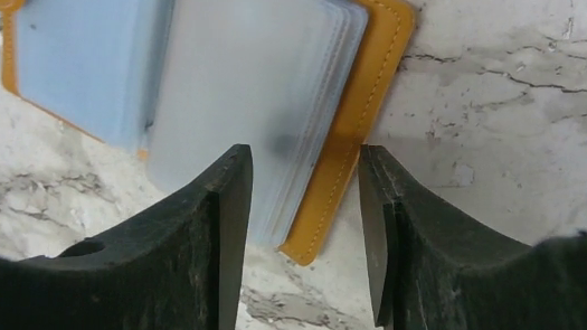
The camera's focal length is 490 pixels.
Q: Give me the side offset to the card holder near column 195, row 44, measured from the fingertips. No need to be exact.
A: Seen from the wrist camera, the card holder near column 195, row 44 is offset from the fingertips by 0.04 metres to the left.
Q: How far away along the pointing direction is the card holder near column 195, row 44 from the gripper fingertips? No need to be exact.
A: Depth-wise, along the approach, the card holder near column 195, row 44 lies in front of the fingers by 0.04 metres.
